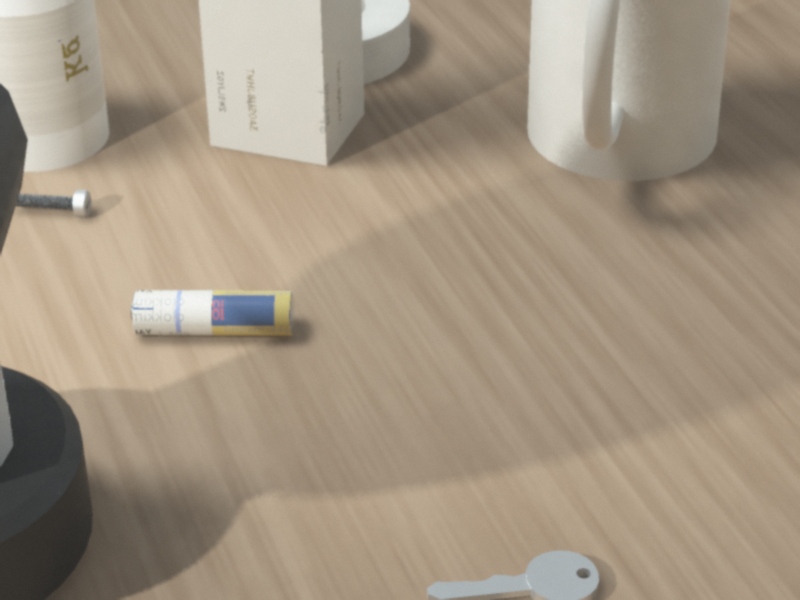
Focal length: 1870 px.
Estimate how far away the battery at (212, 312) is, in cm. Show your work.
True size ≈ 5.1 cm
Edges: (130, 312), (293, 313)
Size in the image = √((293 - 130)² + (313 - 312)²) = 163 px
Depth = focal length · true size / size in the image = 1870 · 5.1 / 163 = 58.5 cm
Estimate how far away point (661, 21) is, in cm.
63.6
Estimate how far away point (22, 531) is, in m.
0.480
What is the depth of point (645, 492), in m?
0.535
